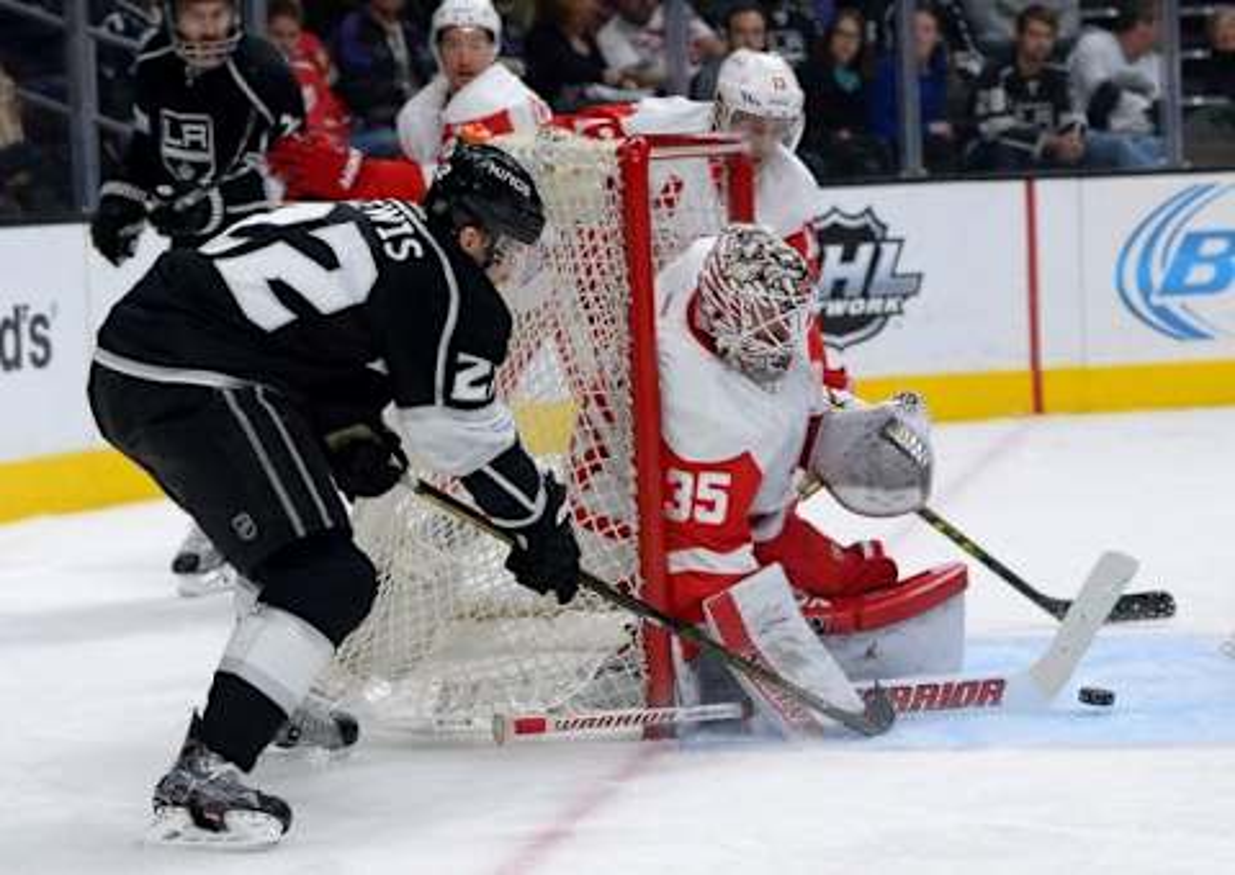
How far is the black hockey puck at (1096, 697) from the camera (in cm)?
831.2
